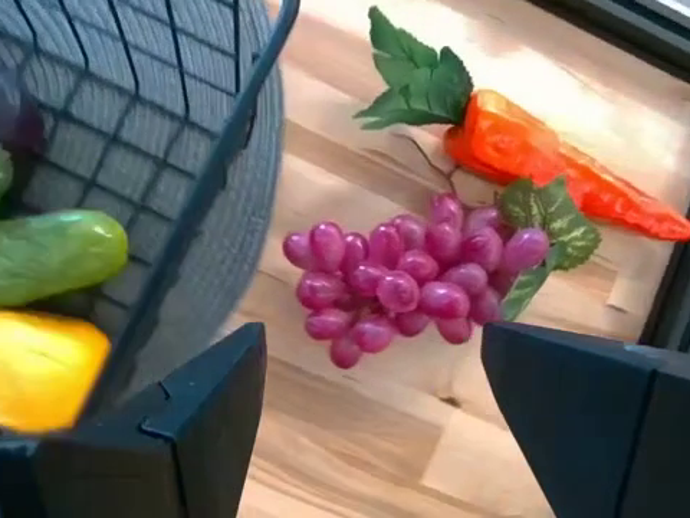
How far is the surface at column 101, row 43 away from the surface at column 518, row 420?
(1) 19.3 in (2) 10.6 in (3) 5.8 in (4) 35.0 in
(2)
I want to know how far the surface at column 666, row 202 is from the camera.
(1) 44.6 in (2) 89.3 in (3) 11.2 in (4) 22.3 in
(3)
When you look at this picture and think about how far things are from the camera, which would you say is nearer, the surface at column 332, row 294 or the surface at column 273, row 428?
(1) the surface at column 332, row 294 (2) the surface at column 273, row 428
(1)
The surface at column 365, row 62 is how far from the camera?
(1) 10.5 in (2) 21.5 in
(1)
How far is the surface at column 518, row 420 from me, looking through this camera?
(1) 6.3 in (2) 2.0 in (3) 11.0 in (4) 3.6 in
(4)
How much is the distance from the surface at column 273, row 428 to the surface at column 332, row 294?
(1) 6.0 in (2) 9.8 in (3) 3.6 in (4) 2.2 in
(3)
